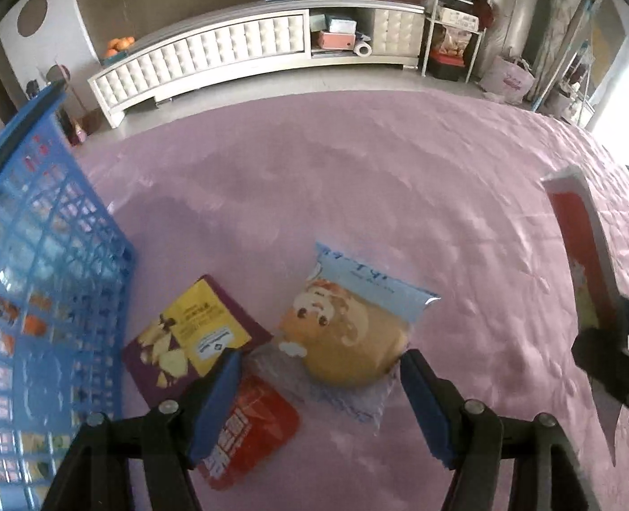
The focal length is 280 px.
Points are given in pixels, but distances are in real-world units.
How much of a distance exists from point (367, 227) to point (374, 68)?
4.503 feet

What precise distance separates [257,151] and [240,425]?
0.566ft

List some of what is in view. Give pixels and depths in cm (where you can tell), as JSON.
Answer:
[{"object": "blue mesh basket", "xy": [34, 292]}, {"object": "small red packet", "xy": [249, 431], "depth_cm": 9.6}]

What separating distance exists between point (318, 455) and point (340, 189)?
0.476 ft

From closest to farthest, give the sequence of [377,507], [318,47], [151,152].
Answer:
[377,507] → [151,152] → [318,47]

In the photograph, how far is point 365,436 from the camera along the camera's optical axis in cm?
10.1

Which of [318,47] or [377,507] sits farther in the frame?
[318,47]

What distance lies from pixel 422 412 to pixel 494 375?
0.220 feet

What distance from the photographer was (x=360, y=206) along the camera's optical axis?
158mm

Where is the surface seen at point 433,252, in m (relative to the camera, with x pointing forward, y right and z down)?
(0.142, 0.066, -0.002)

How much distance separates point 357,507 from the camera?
0.08m

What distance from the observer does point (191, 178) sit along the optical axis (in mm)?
179

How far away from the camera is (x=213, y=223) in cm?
15.7

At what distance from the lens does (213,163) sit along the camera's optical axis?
0.18 m

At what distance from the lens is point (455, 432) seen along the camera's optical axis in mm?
55

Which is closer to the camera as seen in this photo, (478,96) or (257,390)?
(257,390)

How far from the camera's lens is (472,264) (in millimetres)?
137

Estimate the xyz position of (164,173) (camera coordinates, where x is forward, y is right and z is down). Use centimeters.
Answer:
(18.4, -11.6, -6.5)
